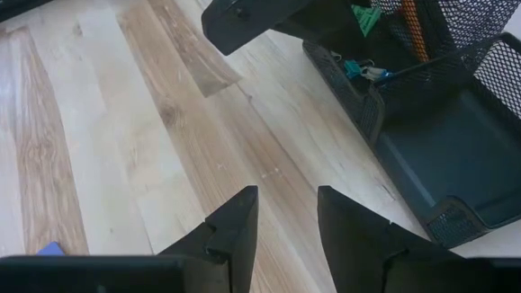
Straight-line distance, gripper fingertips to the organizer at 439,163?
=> Distance is 6.1 inches.
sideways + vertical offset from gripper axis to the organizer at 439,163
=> The gripper should go 4.6 inches right and 1.1 inches down.
